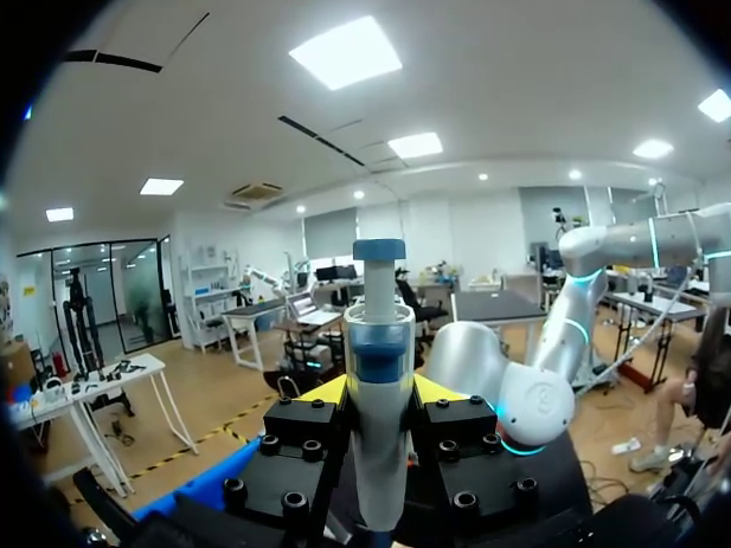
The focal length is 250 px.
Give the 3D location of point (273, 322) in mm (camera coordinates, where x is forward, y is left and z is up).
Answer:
(4808, 1882, -971)

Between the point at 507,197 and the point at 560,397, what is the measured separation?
17.586 ft

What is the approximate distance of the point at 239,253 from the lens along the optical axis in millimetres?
4902

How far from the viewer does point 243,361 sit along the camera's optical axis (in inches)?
118.62

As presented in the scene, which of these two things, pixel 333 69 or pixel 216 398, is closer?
pixel 333 69

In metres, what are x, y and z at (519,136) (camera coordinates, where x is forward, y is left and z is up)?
(2.342, -1.869, 1.732)

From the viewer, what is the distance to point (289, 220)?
6.255 m

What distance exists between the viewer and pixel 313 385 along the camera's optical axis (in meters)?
1.314

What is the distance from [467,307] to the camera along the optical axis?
203.2 cm

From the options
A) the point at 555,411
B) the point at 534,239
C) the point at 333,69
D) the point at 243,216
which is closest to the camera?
the point at 555,411

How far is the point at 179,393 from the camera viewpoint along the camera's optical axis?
6.938 feet

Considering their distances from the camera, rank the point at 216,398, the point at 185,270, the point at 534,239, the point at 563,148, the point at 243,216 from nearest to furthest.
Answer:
1. the point at 216,398
2. the point at 563,148
3. the point at 185,270
4. the point at 534,239
5. the point at 243,216

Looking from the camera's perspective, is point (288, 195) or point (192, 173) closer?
point (192, 173)

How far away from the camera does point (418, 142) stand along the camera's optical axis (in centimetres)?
268.9

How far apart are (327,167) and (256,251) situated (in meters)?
2.864

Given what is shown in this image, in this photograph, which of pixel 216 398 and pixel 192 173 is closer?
pixel 216 398

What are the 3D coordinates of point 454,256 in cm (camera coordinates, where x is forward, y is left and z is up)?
(497.6, -183.2, 37.6)

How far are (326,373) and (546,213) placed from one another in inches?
199.83

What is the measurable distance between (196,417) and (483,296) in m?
3.116

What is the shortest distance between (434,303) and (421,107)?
2744 mm

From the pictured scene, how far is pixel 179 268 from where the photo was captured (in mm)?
3793

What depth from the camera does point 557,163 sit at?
110.35 inches

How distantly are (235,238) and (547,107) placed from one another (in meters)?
5.651
